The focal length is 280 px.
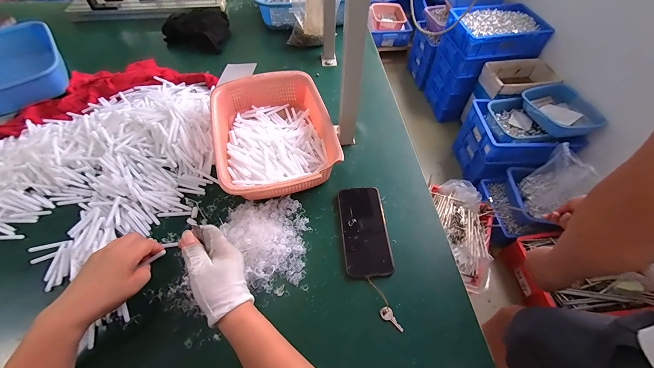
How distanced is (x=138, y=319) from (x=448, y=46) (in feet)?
5.37

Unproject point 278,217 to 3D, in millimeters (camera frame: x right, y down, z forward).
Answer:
(-84, 58, 483)

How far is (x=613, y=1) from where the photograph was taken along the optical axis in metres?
1.46

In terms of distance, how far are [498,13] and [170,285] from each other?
171.7 centimetres

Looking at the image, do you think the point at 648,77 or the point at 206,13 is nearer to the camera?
the point at 206,13

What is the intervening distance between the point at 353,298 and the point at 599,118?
1286 mm

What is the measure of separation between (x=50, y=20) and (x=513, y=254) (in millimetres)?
1823

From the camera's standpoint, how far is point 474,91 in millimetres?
1444

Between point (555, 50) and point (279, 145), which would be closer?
point (279, 145)

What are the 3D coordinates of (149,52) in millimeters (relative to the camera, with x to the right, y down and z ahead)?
(-541, -402, 846)

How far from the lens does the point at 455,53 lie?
137.8 centimetres

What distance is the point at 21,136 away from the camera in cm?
54.8

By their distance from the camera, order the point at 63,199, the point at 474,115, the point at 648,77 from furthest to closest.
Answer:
the point at 648,77 > the point at 474,115 > the point at 63,199

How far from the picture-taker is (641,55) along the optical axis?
4.756ft

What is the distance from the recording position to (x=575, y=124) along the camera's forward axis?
1.09m

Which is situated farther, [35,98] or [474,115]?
[474,115]

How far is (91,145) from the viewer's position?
1.779 feet

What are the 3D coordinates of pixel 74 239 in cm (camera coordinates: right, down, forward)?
(-41.3, 9.0, 45.3)

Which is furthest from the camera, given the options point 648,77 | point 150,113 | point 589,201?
point 648,77

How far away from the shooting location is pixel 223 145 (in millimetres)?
520

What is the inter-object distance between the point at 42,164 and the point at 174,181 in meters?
0.24

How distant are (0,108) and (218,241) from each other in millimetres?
672

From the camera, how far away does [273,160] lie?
509 mm
